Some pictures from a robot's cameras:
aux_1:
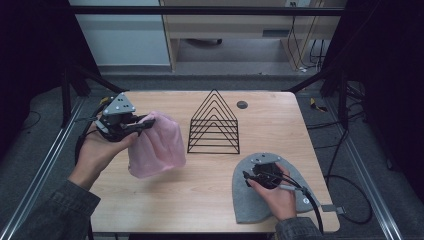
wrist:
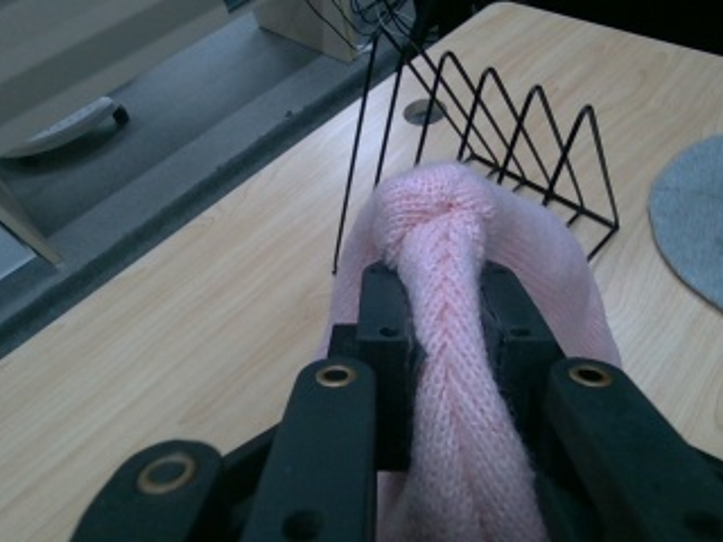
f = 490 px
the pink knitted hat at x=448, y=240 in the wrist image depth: 9.7 cm
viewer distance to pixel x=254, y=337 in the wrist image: 41.1 cm
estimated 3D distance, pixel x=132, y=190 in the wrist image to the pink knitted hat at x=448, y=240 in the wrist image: 161.1 cm
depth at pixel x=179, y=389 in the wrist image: 39.5 cm
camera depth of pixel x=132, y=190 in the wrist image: 152.2 cm
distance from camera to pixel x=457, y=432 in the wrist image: 7.6 cm
